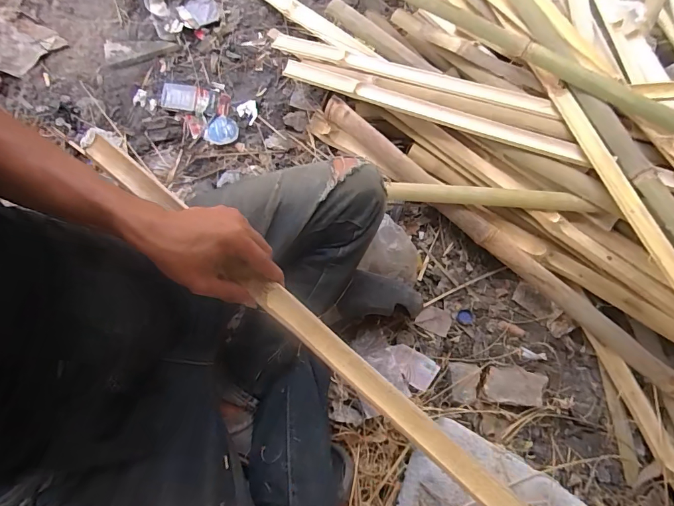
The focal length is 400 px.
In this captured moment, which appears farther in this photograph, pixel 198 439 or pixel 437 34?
pixel 437 34

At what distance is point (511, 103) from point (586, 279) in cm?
35.9

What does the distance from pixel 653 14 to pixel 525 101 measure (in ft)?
1.52

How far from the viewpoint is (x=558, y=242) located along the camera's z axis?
0.73 metres

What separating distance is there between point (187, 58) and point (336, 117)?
0.36 meters

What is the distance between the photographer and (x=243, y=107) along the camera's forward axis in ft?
2.85

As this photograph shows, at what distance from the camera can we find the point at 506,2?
840 mm

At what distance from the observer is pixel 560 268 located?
756mm

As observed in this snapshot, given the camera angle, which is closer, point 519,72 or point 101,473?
point 101,473

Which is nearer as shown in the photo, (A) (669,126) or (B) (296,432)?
(B) (296,432)

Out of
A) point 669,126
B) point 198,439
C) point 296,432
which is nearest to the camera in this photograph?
point 198,439

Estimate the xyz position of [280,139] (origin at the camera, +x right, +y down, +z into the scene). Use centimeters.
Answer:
(-12.1, -24.0, 85.2)

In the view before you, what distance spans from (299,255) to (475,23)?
1.949ft

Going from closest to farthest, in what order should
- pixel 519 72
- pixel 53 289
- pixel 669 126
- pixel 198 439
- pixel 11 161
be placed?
pixel 11 161 < pixel 53 289 < pixel 198 439 < pixel 669 126 < pixel 519 72

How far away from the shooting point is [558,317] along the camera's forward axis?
793 millimetres

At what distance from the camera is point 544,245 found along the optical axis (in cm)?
74.8

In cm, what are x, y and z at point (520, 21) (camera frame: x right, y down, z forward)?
(36.7, -46.3, 80.2)

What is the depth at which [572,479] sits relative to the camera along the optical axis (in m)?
0.72

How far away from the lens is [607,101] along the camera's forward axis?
2.383 ft

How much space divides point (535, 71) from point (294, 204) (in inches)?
21.79

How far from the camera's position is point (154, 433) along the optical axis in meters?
0.48

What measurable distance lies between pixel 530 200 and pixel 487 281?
181 millimetres

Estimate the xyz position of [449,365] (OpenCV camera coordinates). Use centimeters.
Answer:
(21.1, 21.1, 75.2)
